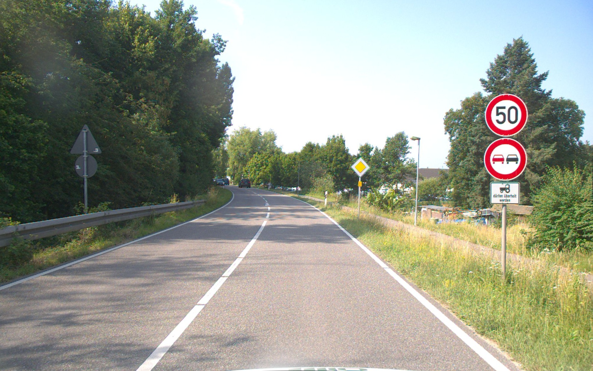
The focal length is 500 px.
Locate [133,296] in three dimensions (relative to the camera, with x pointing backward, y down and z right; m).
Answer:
(-7.09, 1.54, -2.39)

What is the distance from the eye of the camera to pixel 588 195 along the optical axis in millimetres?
13952

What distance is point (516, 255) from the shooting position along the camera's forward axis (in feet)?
50.8

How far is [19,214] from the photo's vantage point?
19045 millimetres

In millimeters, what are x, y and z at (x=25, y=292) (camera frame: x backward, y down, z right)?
(-7342, 1541, -4061)

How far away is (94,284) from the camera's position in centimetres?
789

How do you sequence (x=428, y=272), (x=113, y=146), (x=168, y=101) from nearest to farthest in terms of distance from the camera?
(x=428, y=272) < (x=113, y=146) < (x=168, y=101)

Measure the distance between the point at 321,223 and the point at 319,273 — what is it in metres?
12.2

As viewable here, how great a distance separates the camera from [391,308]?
6574mm

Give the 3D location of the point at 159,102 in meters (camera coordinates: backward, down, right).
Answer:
(-35.33, -5.41, -10.02)

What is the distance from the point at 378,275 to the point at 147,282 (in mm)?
3999

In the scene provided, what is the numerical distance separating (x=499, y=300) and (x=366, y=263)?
4.12 meters

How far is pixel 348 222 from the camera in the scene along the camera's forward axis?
65.6 feet

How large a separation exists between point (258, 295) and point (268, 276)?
1.64 metres

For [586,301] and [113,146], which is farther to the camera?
[113,146]

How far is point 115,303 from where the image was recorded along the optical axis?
21.7 feet

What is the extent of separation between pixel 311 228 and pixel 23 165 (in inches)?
414

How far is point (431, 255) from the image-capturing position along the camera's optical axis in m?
11.0

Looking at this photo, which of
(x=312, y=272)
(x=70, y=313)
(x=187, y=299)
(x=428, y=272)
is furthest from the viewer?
(x=312, y=272)

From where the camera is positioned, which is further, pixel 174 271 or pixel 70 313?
pixel 174 271

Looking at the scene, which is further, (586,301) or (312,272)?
(312,272)

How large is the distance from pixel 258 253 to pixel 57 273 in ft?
14.6

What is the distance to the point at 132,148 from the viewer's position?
28.4 metres
